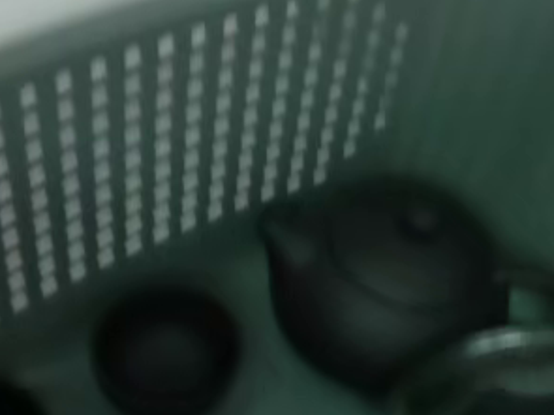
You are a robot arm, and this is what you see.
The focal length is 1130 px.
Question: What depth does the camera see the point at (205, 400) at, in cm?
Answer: Depth: 36.7 cm.

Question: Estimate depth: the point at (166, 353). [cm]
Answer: It's 37.5 cm away.

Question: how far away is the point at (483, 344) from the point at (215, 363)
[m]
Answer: Estimated: 0.091 m.

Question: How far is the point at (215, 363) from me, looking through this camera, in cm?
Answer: About 37.4 cm.

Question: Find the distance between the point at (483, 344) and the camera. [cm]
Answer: It's 33.6 cm away.

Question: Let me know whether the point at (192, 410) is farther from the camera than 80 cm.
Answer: No

